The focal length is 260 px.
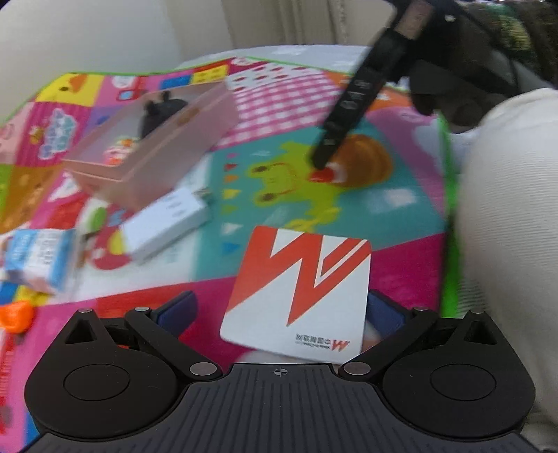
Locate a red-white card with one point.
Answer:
(299, 289)

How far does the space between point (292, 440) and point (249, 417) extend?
0.036 ft

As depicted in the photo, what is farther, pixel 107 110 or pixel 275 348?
pixel 107 110

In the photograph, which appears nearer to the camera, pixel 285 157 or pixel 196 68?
pixel 285 157

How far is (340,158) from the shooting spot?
0.238m

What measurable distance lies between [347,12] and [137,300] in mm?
1785

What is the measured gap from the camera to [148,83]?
606 mm

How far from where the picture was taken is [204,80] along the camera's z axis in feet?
1.908

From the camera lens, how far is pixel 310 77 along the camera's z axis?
1.351ft

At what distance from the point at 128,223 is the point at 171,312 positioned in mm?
150

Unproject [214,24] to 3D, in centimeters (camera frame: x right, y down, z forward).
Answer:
(-35.9, -113.2, 107.5)

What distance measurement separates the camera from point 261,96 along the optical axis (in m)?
0.387

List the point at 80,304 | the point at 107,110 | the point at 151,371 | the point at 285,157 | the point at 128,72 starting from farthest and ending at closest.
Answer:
1. the point at 128,72
2. the point at 107,110
3. the point at 285,157
4. the point at 80,304
5. the point at 151,371

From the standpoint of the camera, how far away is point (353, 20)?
1171 millimetres

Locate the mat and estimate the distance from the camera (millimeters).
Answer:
[383, 216], 184 millimeters

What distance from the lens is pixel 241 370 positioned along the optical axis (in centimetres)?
6.0

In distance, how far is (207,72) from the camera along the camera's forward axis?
24.10 inches

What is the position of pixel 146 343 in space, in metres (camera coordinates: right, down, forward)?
(-0.043, 0.037, 0.071)

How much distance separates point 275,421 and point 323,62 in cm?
65.4
